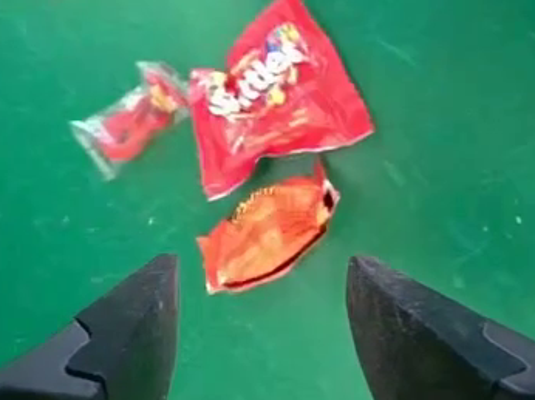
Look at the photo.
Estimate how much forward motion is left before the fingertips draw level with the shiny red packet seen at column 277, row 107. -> 13.0 centimetres.
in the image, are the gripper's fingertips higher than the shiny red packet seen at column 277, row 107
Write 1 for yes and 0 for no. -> 0.
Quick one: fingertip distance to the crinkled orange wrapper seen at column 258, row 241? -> My estimate: 11.8 centimetres.
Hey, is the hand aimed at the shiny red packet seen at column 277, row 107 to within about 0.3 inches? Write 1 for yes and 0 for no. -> 0
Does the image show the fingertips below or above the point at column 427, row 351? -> The fingertips appear above the point at column 427, row 351 in the image.
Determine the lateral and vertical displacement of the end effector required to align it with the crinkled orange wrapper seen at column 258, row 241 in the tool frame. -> It's 0.3 centimetres to the right and 4.2 centimetres down in the gripper's frame.
